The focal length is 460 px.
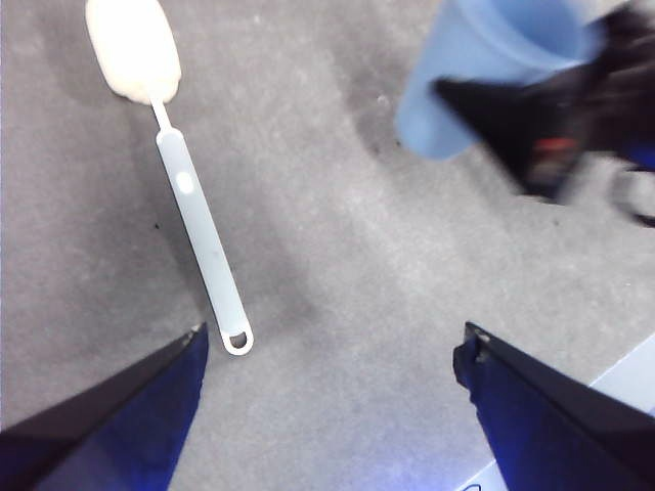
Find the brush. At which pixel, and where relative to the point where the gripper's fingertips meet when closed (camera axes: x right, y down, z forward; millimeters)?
(195, 225), offset (-98, -41, 196)

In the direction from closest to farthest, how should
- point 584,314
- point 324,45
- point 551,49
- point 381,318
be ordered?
point 551,49 < point 381,318 < point 584,314 < point 324,45

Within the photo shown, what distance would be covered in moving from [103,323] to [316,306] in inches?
5.47

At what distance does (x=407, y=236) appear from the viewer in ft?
1.257

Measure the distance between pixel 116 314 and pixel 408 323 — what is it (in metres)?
0.204

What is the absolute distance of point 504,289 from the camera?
0.392 metres

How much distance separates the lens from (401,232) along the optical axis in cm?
38.3

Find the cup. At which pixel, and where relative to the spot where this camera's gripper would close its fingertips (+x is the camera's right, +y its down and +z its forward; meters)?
(480, 72), offset (0.082, -0.125, 0.131)

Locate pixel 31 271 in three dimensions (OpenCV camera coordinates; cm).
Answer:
(-18.9, 1.6, 29.1)

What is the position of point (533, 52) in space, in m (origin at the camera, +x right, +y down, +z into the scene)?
(0.106, -0.104, 0.250)

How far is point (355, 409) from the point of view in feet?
1.044

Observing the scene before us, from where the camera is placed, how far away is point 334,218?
0.369 m

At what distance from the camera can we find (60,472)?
7.1 centimetres

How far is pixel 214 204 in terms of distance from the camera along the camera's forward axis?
1.128 feet

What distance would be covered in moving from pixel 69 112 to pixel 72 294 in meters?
0.138

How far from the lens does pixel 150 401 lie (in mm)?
98

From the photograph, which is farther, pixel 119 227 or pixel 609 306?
pixel 609 306

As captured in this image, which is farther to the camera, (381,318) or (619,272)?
(619,272)

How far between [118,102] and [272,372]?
232 mm
